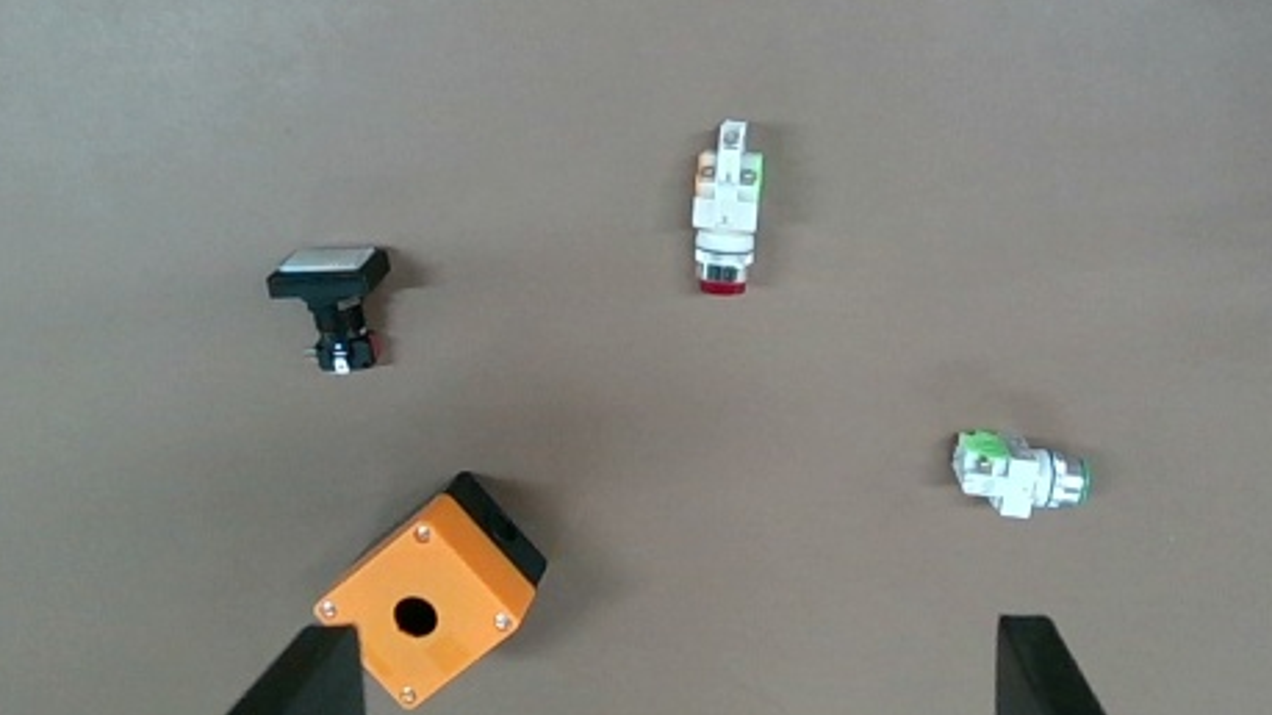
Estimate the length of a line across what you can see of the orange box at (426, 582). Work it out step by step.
True size ≈ 7.3 cm
Opposite edges: (389, 538), (486, 652)
Size in pixels = √((486 - 389)² + (652 - 538)²) = 150 px
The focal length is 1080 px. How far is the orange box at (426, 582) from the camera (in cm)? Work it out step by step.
Depth = focal length · true size / size in pixels = 1080 · 7.3 / 150 = 52.6 cm
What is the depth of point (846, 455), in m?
0.56
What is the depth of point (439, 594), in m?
0.52
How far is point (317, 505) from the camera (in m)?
0.58
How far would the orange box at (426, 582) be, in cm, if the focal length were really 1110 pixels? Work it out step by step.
Depth = focal length · true size / size in pixels = 1110 · 7.3 / 150 = 54.0 cm
